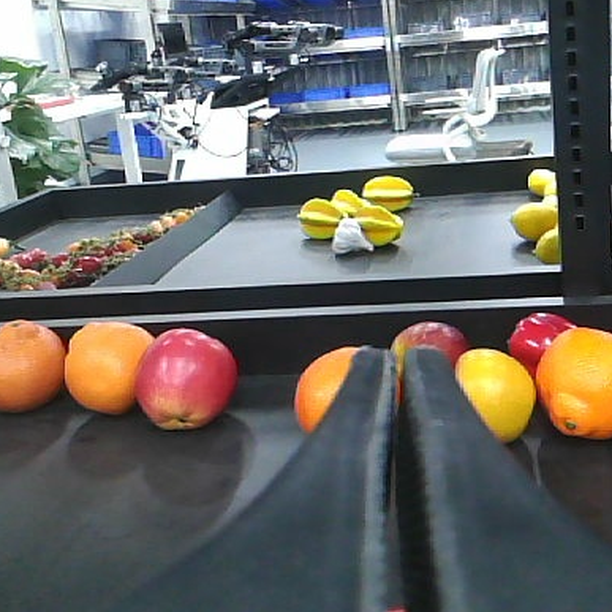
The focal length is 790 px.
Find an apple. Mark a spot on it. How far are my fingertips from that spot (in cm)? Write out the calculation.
Where the fingertips would meet: pixel (405, 406), depth ≈ 12.0 cm
Apple: pixel (187, 377), depth ≈ 73.0 cm
Forward = object depth - fingertip depth = 73.0 - 12.0 = 61.0 cm
Right of the fingertips ≈ -20.1 cm
Down from the fingertips ≈ 12.5 cm
Total distance = sqrt(forward^2 + right^2 + down^2) = sqrt(61.0^2 + (-20.1)^2 + 12.5^2) = 65.4 cm
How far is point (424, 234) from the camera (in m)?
1.35
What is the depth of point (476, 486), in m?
0.08
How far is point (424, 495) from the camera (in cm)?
8.3
